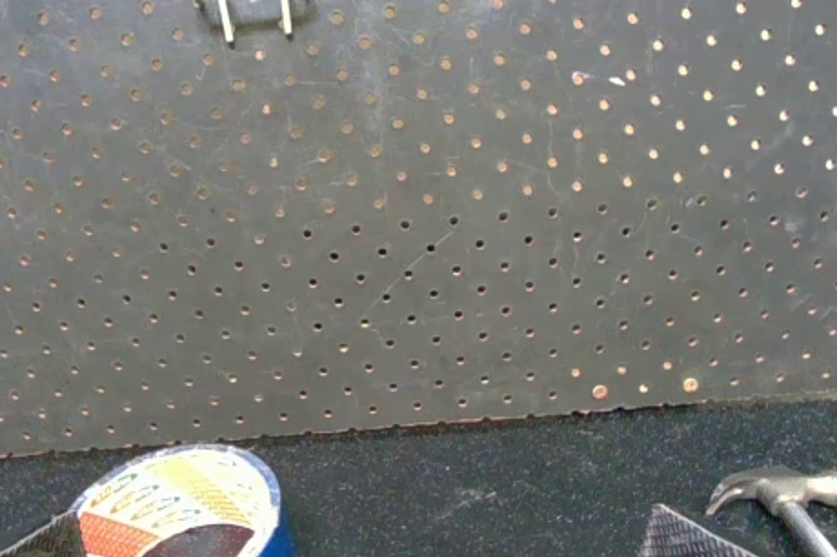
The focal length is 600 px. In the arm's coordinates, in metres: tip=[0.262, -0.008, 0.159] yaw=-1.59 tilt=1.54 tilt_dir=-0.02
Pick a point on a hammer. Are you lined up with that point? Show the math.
Hammer: pixel (777, 485)
Spot straight below the gripper: below the image
Gap right in the image ≈ 0.175 m
Gap up in the image ≈ 0.132 m
Image right, in the arm's axes = (cos(yaw), sin(yaw)) = (cos(-1.59), sin(-1.59)) = (-0.019, -1.000)
Image up, in the arm's axes = (-sin(yaw), cos(yaw)) = (1.000, -0.019)
Move = gap right × image right + gap up × image up = 0.175 × (-0.019, -1.000) + 0.132 × (1.000, -0.019) = (0.129, -0.178) m
Target = tip + move = (0.262, -0.008) + (0.129, -0.178) = (0.391, -0.186) m
Distance to move = √(0.129² + (-0.178)²) = 0.220 m
Lined up (within 0.02 m)? 0.220 ≥ 0.02, so no
